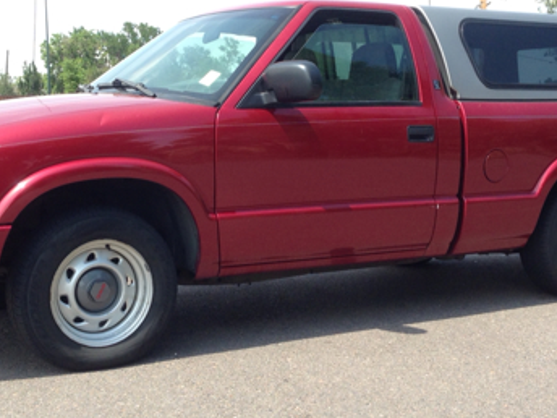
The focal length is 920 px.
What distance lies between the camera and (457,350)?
489 centimetres

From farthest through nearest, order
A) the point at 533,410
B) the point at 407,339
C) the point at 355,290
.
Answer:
the point at 355,290 > the point at 407,339 > the point at 533,410

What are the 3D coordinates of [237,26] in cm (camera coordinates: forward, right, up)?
(515, -23, 103)

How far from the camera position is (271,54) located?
4.88 meters

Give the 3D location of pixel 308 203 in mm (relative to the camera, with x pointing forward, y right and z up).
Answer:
(4933, 159, 31)

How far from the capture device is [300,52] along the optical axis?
5020 mm

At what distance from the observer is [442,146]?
536 cm

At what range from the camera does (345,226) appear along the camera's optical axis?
5.07 metres

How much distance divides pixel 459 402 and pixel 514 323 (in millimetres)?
1565

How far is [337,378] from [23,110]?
199 centimetres

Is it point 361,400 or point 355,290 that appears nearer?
point 361,400

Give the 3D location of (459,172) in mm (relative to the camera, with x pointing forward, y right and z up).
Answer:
(5446, 1058, 216)

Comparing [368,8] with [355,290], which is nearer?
[368,8]

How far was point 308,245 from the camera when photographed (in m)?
4.98

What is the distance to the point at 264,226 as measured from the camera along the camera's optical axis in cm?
482

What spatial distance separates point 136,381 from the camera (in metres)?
4.31

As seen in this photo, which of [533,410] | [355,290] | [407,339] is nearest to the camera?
[533,410]

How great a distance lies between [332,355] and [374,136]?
48.2 inches

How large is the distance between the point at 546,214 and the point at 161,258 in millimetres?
2741

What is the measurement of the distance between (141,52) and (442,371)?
2.60 metres

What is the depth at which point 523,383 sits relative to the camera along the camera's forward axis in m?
4.35

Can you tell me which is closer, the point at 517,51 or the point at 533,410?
the point at 533,410

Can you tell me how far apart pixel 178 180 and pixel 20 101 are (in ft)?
3.48
